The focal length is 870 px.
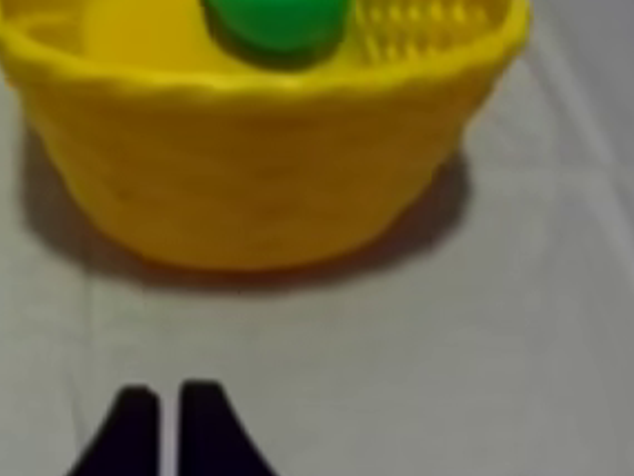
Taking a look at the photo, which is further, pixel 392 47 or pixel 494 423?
pixel 392 47

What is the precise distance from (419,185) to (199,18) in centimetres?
16.1

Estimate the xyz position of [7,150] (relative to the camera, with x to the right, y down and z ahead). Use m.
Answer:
(-0.127, -0.036, 0.341)

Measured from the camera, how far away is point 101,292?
306mm

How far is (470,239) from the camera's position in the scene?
34.7 centimetres

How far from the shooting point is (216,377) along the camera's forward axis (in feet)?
0.961

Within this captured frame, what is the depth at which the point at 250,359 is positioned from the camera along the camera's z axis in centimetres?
29.8

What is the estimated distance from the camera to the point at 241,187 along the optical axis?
267 millimetres

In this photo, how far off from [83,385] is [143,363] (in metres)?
0.022

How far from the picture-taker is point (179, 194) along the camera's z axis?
268 millimetres

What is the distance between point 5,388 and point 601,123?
0.964ft

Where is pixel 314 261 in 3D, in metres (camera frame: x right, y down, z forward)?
(-0.001, 0.008, 0.316)

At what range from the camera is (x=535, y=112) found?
0.400m

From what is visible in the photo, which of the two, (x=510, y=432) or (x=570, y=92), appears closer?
(x=510, y=432)

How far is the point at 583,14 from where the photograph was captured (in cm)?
45.8

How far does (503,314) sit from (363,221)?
6.9cm

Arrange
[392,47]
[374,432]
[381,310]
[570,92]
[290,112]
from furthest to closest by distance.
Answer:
1. [570,92]
2. [392,47]
3. [381,310]
4. [374,432]
5. [290,112]

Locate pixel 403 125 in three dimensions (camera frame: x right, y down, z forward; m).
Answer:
(0.027, -0.034, 0.263)

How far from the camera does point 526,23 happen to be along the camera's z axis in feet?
0.894

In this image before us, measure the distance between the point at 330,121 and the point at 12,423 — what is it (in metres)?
0.143

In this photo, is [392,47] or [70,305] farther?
[392,47]

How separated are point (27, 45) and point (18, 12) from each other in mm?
76

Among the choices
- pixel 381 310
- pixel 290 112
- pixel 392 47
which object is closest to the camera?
pixel 290 112
